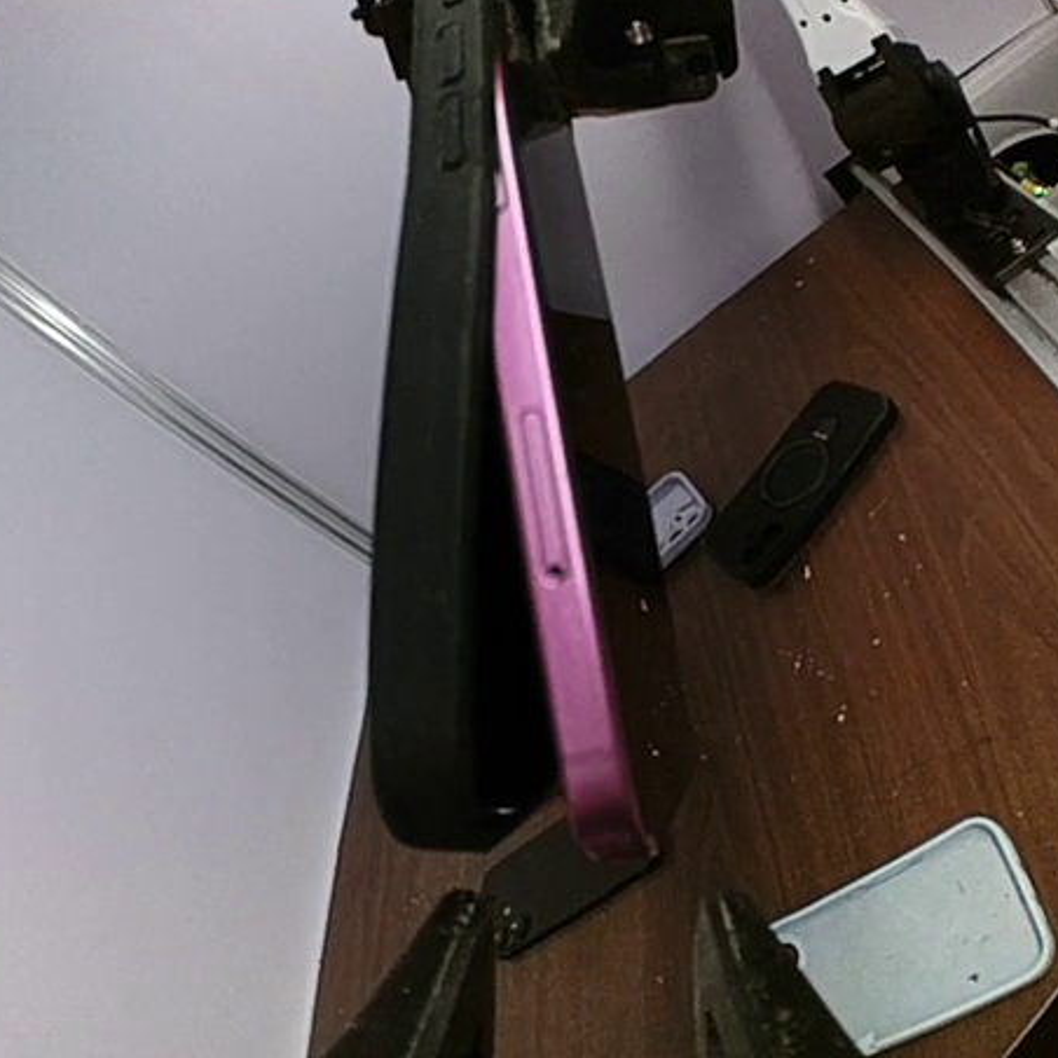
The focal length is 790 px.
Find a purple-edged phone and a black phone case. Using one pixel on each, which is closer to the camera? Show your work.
Purple-edged phone: at (562, 403), depth ≈ 9.0 cm
Black phone case: at (757, 537), depth ≈ 48.9 cm
Compare the depths: 9.0 < 48.9
Closer to the camera: purple-edged phone
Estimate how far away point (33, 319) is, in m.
0.77
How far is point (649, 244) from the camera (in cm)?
72.4
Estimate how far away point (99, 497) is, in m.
0.74
